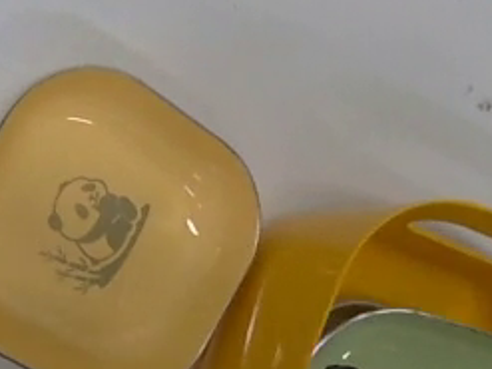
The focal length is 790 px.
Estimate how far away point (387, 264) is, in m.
0.460
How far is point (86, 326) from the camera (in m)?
0.408
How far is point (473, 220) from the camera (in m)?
0.356
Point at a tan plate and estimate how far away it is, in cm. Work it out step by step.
Pixel: (102, 224)
Edges: (27, 366), (172, 106)
Size in pixels = √((172 − 27)² + (366 − 106)²) = 298 px
Actual size ≈ 14.5 cm
Distance = focal length × actual size / size in pixels = 790 × 14.5 / 298 = 38.4 cm
